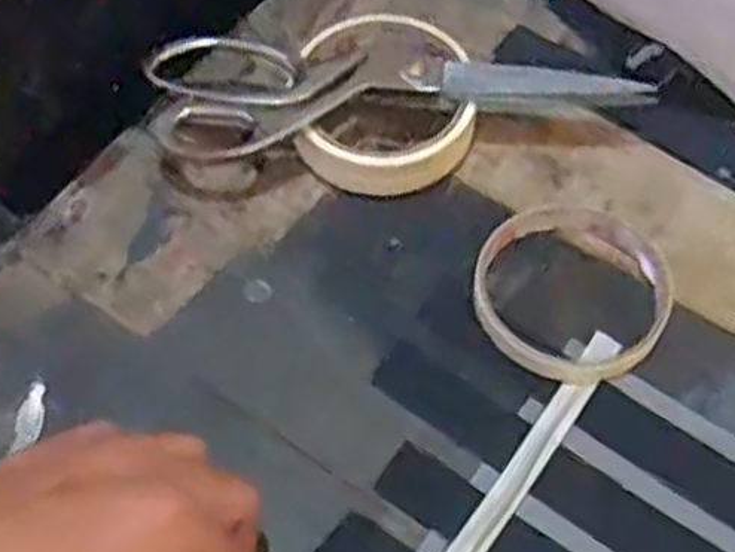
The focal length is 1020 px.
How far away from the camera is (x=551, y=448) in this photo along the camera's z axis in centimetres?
40.9

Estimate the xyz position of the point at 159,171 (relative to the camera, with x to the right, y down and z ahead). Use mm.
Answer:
(-98, -49, 483)

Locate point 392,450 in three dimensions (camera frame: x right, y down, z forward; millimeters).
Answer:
(10, 70, 407)

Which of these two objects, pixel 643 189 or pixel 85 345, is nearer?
pixel 85 345

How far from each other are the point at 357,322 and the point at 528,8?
0.205 metres

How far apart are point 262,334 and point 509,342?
0.106 m

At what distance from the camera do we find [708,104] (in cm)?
49.7

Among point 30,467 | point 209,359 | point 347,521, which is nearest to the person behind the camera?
point 30,467

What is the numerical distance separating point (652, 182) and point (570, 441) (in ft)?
0.452

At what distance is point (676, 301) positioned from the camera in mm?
443

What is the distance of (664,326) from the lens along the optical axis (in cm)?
43.1

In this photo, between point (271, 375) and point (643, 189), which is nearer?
point (271, 375)

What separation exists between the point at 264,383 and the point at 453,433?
0.081m

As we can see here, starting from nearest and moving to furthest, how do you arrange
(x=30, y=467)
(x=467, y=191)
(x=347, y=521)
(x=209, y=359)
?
(x=30, y=467) → (x=347, y=521) → (x=209, y=359) → (x=467, y=191)

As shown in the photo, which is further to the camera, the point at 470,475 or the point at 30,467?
the point at 470,475

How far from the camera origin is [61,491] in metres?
0.298

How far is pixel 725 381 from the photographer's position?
423 millimetres

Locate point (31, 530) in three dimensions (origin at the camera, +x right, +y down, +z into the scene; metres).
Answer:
(-0.094, 0.071, 0.282)

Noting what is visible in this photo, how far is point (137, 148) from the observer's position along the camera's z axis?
1.604 ft

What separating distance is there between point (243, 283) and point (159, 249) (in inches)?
1.71

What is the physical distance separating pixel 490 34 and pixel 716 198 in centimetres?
13.8

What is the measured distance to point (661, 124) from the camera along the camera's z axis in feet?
1.601

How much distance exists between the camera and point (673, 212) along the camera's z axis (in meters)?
0.473
